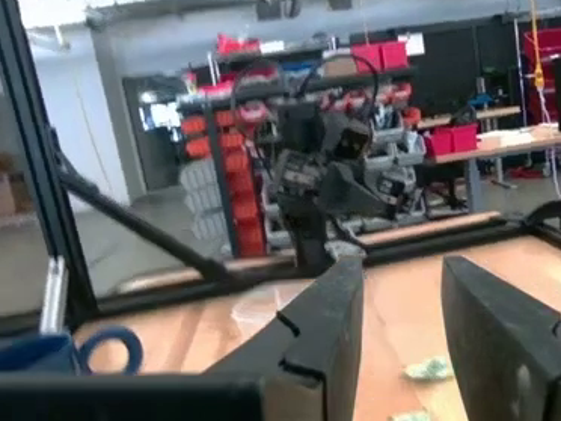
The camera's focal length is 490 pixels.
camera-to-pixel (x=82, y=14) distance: 498.2 centimetres
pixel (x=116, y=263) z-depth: 389.5 centimetres
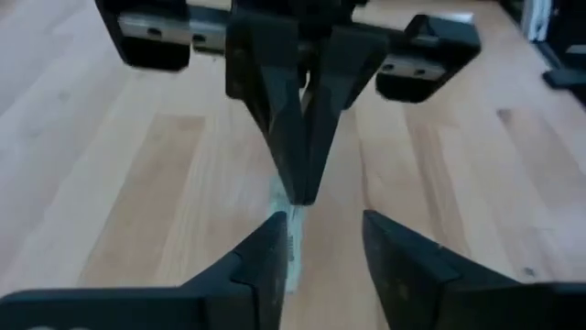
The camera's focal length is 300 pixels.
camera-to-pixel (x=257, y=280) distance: 6.0 centimetres
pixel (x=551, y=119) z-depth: 28.5 centimetres
